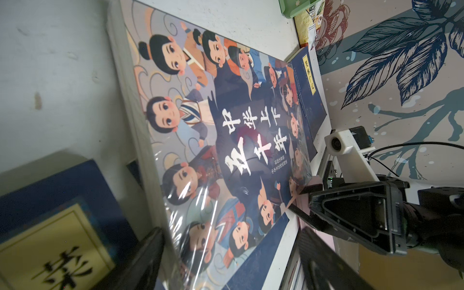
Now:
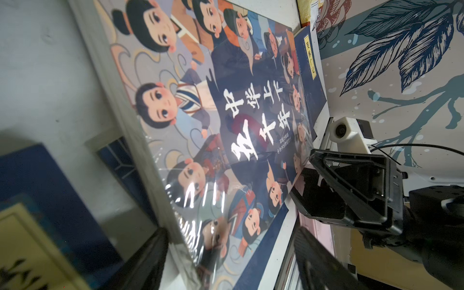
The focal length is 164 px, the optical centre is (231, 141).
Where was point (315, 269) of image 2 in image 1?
on the gripper
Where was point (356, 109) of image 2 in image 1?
[358, 121]
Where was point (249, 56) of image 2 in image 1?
[248, 84]
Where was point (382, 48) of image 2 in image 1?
[379, 64]
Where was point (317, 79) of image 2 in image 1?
[317, 94]
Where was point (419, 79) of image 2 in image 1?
[418, 93]
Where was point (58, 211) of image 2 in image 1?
[101, 211]
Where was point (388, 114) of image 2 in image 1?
[389, 126]
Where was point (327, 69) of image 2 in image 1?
[327, 84]
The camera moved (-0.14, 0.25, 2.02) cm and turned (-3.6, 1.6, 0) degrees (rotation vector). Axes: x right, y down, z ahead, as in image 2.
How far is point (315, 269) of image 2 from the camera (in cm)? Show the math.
In image 1: it moves with the camera, so can't triangulate
Estimated depth ~ 7.3 cm
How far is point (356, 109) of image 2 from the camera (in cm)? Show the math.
In image 1: (358, 121)
Lens distortion: small
Without the rotation = (358, 121) rotated by (3.6, -1.6, 0) degrees = (352, 111)
Parallax in x = 352 - 356 = -4 px, too small to triangulate
Estimated depth ~ 60.8 cm
